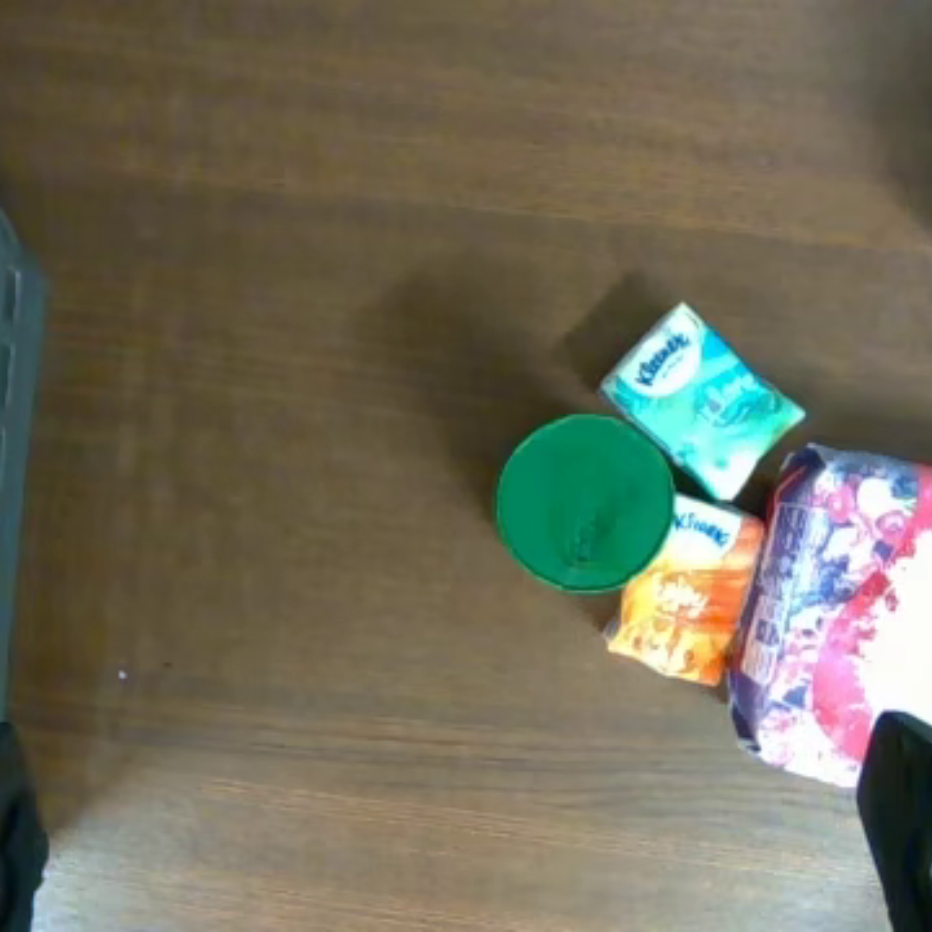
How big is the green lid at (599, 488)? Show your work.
True size ≈ 6.5 cm
Opposite edges: (523, 565), (648, 440)
Apparent size = √((648 - 523)² + (565 - 440)²) = 177 px
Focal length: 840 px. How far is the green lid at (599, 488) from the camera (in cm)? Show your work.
Distance = focal length × true size / apparent size = 840 × 6.5 / 177 = 30.8 cm
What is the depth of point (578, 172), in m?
0.398
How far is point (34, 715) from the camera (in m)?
0.400
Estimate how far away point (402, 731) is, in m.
0.395
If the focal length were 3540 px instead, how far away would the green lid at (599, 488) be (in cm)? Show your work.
Distance = focal length × true size / apparent size = 3540 × 6.5 / 177 = 130.0 cm
